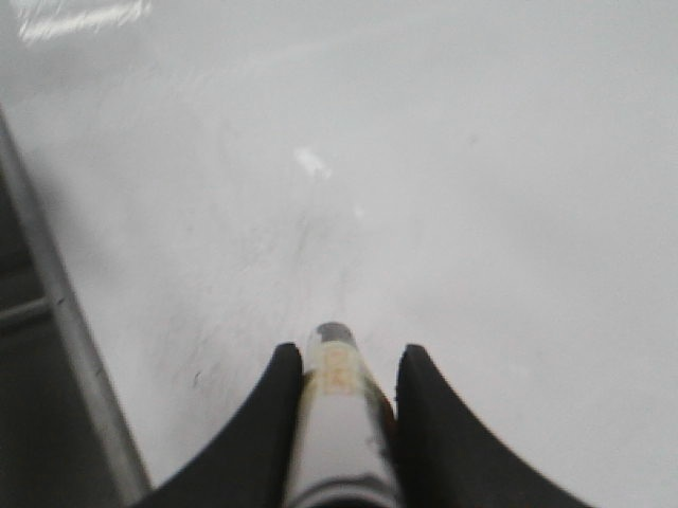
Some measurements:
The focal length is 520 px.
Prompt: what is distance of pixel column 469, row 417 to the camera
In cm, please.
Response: 8.0

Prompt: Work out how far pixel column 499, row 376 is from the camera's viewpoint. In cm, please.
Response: 22.7

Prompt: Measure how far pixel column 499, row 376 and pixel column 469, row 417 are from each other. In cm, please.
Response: 15.8

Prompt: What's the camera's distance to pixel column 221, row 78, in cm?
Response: 35.1

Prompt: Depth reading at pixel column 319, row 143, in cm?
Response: 30.0

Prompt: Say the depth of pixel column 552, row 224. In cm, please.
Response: 23.1

